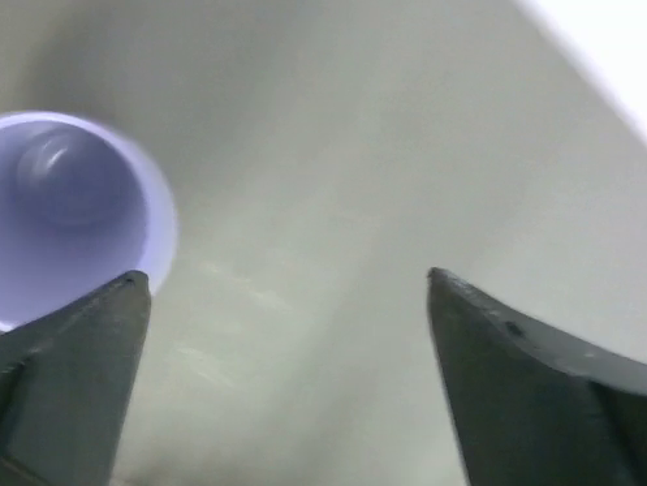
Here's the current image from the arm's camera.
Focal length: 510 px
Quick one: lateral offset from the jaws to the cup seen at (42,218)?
Left 13.6 centimeters.
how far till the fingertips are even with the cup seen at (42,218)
9.9 centimeters.
